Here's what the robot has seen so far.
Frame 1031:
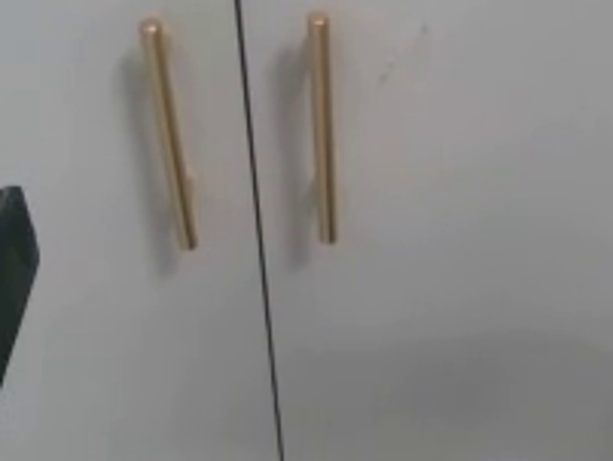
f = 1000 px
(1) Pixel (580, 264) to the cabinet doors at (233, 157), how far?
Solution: 0.232 metres
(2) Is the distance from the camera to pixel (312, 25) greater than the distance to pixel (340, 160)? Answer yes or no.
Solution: no
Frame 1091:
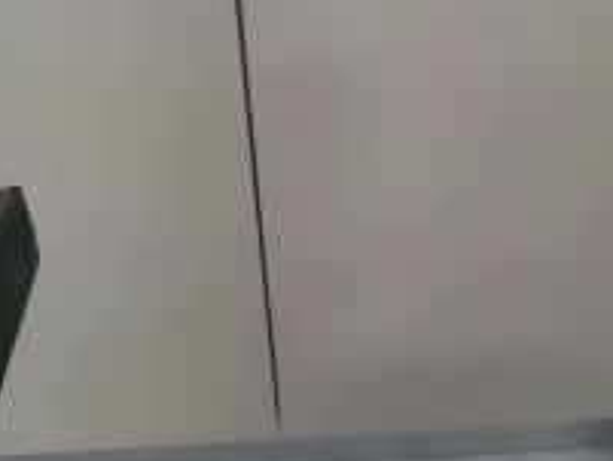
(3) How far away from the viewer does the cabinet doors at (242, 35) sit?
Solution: 0.501 metres
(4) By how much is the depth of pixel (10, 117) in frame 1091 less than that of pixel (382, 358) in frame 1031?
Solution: 0.143 metres
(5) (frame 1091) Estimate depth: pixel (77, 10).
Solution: 0.484 metres
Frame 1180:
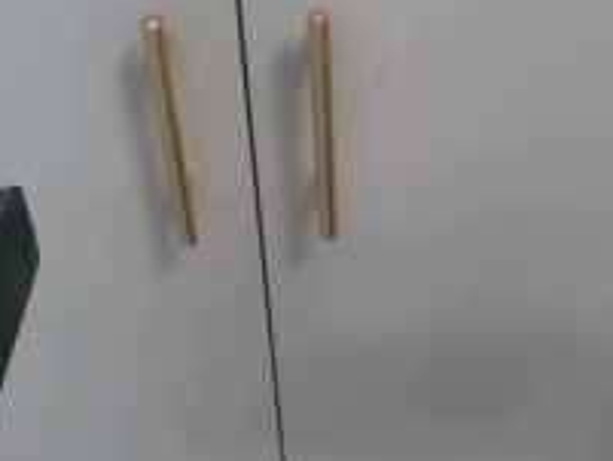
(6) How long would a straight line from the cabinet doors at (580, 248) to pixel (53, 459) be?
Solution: 0.405 metres
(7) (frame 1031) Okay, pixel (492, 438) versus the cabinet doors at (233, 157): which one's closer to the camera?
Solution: the cabinet doors at (233, 157)
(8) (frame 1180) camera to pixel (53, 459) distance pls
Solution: 0.724 metres
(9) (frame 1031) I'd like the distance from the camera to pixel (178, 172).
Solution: 0.505 metres
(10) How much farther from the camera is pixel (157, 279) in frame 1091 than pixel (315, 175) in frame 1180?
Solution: 0.087 metres
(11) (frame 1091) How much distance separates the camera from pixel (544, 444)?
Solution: 0.831 metres
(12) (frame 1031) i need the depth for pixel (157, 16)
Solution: 0.478 metres
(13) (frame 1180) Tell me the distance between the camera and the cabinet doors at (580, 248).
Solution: 0.612 metres
